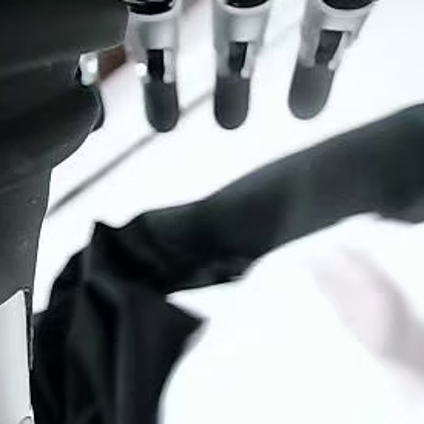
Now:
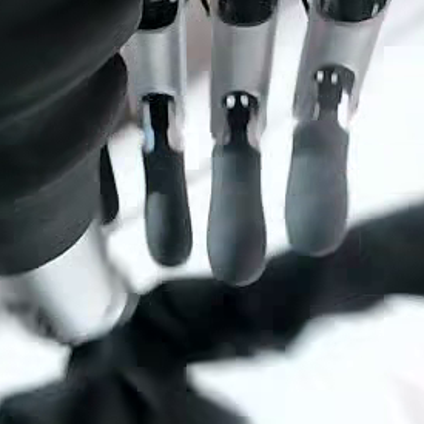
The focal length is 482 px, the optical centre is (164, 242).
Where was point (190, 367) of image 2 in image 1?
[170, 294]
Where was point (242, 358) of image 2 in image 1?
[218, 283]
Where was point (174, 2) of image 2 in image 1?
on the gripper
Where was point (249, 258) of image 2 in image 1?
moved
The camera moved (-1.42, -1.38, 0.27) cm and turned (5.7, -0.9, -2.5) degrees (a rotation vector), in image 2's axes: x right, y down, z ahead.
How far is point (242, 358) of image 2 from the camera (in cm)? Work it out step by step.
Match in image 1: (218, 283)
Lens distortion: small
Corrected for the turn = (218, 283) rotated by (-5.7, 0.9, 2.5) degrees = (224, 335)
Parallax in y = 335 - 358 = -23 px
Pixels from centre = 335 - 242 = 93 px
Depth = (focal length * move down - pixels from centre * move ahead) / parallax = (482 * (-1.38) - 93 * 0.27) / (-23) = (-665.16 - 25.11) / (-23) = -690.27 / (-23) = 30.0 cm
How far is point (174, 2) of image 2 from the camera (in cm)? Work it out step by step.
Match in image 1: it moves with the camera, so can't triangulate
Estimated depth ≈ 11.4 cm
